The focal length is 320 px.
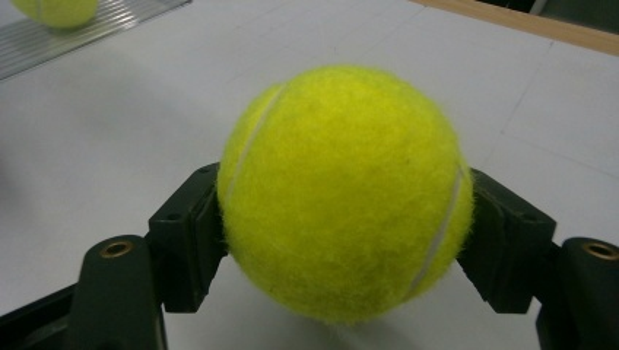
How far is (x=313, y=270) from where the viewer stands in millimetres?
53

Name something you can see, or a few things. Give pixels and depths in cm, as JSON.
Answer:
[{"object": "tennis ball", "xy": [343, 193], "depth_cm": 4.9}]

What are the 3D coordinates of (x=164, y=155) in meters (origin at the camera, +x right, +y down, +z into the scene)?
(-0.085, -0.012, 0.187)

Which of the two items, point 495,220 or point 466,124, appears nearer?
point 495,220

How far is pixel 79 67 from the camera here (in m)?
0.248

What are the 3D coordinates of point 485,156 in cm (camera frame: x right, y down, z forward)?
(10.4, -1.1, 18.5)

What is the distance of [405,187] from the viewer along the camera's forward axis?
0.050 m

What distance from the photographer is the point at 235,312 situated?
13.0cm

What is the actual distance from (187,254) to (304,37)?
25.5 centimetres

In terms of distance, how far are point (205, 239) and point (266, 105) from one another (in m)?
0.035

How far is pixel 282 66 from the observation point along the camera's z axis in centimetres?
24.8

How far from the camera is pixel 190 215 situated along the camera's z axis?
7.0 cm

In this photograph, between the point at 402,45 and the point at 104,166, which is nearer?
the point at 104,166

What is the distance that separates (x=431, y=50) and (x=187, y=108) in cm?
20.0

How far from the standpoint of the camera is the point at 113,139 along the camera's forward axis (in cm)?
19.6

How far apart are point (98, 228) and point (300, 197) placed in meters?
0.148

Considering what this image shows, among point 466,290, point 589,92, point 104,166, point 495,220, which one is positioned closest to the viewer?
point 495,220

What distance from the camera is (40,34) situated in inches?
10.87
